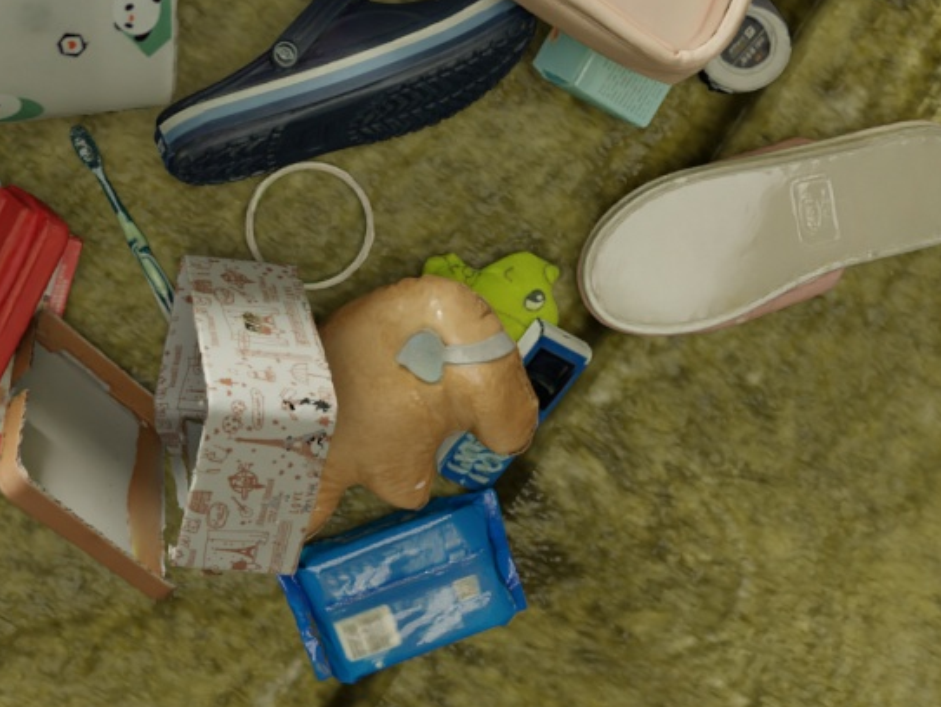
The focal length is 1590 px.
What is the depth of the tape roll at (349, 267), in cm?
106.2
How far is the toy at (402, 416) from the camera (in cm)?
104.1
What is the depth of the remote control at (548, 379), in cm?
106.2
